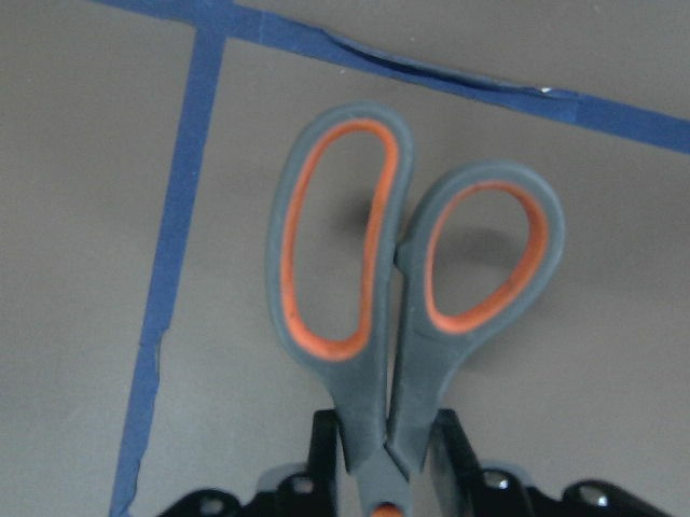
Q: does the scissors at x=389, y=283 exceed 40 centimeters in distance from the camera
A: no
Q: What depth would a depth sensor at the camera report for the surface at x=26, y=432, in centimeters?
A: 19.1 centimeters
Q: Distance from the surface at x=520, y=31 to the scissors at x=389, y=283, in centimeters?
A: 8.8 centimeters
